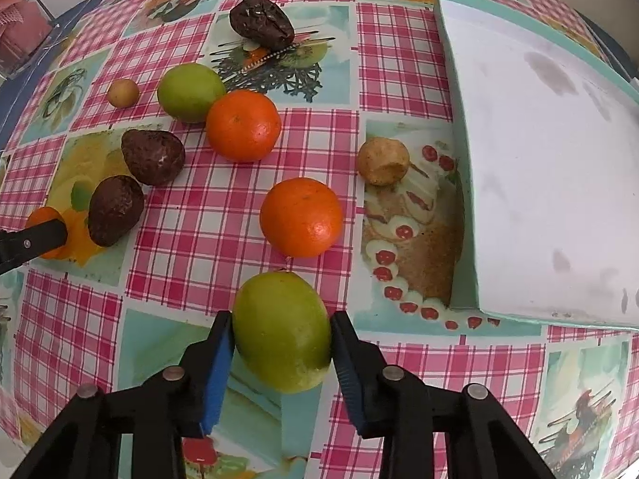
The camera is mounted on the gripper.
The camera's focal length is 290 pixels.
### How far is the green fruit near [281, 330] from where the picture was taken? Round it.
4 inches.

### check: width of the green fruit near [281, 330] < 2.9 inches?
Yes.

